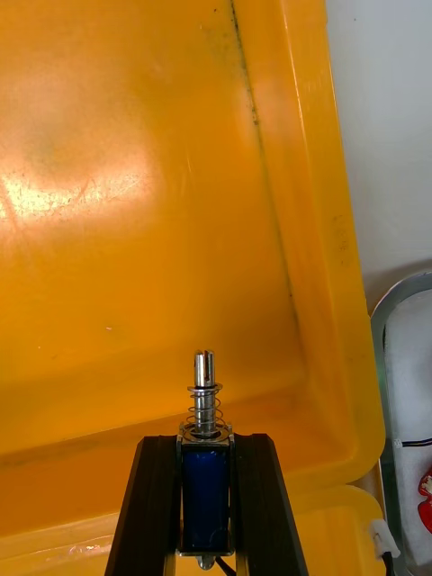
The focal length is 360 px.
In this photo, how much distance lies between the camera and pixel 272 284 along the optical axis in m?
0.23

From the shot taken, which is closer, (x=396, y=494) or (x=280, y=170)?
(x=280, y=170)

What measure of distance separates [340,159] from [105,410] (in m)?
0.21

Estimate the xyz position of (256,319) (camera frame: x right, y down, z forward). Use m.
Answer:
(0.032, 0.026, 0.232)

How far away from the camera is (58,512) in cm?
20.0

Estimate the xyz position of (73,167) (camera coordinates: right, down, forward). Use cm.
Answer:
(-7.7, -6.4, 20.3)

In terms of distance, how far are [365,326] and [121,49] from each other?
189 millimetres

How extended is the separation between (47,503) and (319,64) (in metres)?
0.27

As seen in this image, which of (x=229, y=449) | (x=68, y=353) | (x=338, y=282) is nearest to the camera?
(x=229, y=449)

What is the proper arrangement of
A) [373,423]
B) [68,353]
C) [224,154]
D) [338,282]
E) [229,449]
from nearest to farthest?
[229,449] → [338,282] → [373,423] → [224,154] → [68,353]

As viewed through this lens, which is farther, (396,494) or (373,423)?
(396,494)

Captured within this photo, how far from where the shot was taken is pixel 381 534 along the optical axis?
19.5 centimetres

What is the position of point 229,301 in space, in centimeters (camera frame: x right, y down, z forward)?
(1.4, 1.5, 22.8)

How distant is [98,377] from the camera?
0.24 metres

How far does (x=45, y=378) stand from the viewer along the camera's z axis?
23.9cm

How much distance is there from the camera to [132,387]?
0.24 meters

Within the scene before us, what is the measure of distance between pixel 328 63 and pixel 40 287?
19.6cm

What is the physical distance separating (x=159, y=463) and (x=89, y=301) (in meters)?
0.15

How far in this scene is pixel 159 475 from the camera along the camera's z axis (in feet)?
0.28

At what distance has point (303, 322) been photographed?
0.23m

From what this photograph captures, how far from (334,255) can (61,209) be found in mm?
156

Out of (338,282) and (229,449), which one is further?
(338,282)

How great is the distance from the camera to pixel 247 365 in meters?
0.24
